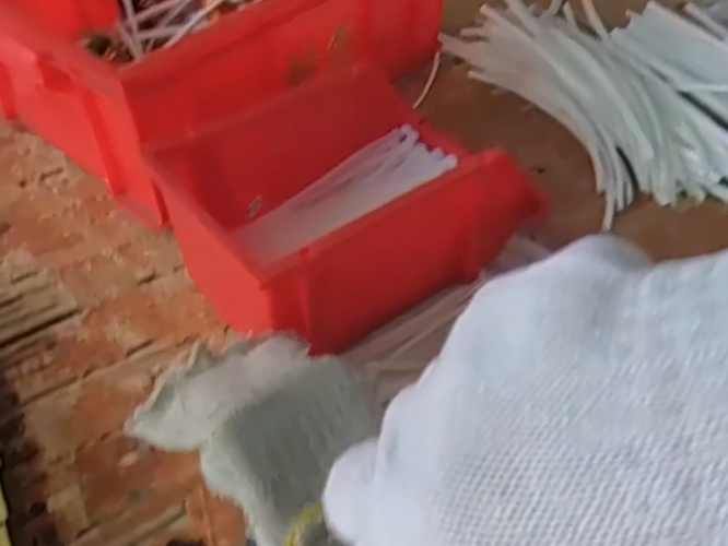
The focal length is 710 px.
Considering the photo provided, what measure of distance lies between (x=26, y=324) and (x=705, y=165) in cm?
56.1

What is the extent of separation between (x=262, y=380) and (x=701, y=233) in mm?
397

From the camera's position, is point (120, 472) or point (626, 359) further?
point (120, 472)

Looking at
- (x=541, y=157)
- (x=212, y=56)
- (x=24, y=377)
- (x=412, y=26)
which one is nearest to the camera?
(x=24, y=377)

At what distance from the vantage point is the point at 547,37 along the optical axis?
716mm

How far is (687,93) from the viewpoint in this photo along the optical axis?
26.86 inches

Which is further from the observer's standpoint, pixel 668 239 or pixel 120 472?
pixel 668 239

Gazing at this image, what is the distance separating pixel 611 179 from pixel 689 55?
7.68 inches

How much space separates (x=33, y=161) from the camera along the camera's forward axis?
64.8 centimetres

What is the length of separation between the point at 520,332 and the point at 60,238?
524 millimetres

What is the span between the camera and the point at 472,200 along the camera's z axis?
0.479 meters

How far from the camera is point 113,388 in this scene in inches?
18.53

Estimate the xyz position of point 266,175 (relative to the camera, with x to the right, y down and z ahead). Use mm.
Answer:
(-74, -74, 539)

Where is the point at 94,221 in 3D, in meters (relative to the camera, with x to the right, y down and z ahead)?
(-0.224, -0.043, 0.590)

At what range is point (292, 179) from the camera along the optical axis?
0.560 m

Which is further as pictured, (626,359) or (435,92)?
(435,92)

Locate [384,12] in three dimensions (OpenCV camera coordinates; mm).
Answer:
(19, -249, 678)

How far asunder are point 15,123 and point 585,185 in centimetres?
53.6

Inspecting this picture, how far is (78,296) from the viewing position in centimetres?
52.9

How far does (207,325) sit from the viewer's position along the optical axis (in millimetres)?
508

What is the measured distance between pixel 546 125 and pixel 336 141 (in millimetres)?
235

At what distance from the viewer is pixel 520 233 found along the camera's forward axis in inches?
22.73

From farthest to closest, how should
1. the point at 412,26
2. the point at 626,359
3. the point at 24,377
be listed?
the point at 412,26
the point at 24,377
the point at 626,359
